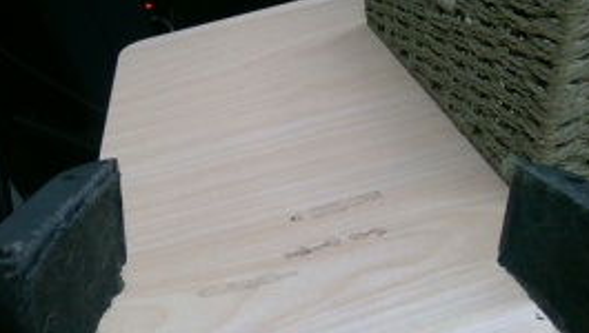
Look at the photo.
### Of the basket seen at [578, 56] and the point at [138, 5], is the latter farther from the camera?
Yes

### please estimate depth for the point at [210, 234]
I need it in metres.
About 0.265 metres.

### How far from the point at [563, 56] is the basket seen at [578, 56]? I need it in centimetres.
I get 0.7 centimetres.

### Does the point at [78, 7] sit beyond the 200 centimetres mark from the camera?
No

